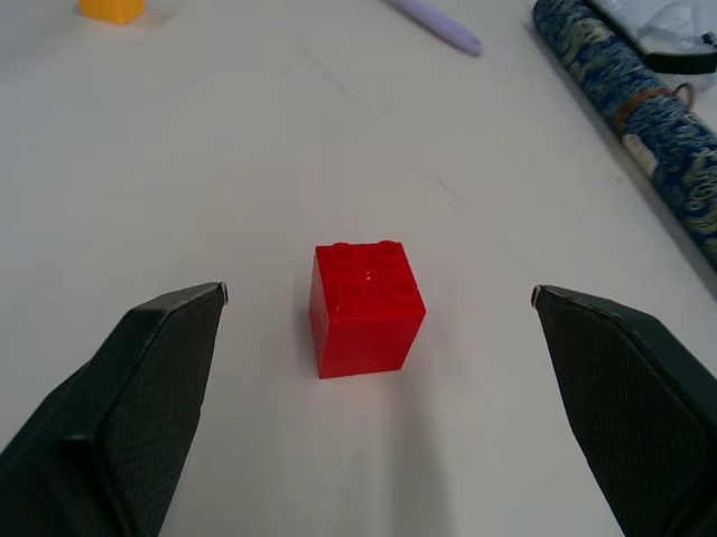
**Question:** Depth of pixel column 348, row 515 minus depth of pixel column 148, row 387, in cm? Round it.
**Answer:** approximately 7 centimetres

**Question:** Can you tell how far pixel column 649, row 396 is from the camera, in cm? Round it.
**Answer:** approximately 6 centimetres

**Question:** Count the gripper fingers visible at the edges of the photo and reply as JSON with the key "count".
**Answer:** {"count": 2}

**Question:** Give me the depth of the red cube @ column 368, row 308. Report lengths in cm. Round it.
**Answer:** approximately 14 centimetres

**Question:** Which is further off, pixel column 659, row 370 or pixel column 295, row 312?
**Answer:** pixel column 295, row 312

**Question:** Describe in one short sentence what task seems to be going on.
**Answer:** The gripper seems to be lining up to pick up the red block.

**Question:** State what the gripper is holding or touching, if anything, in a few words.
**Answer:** Nothing

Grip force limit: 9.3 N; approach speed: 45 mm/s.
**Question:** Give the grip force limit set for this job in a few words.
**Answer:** 9.3 N

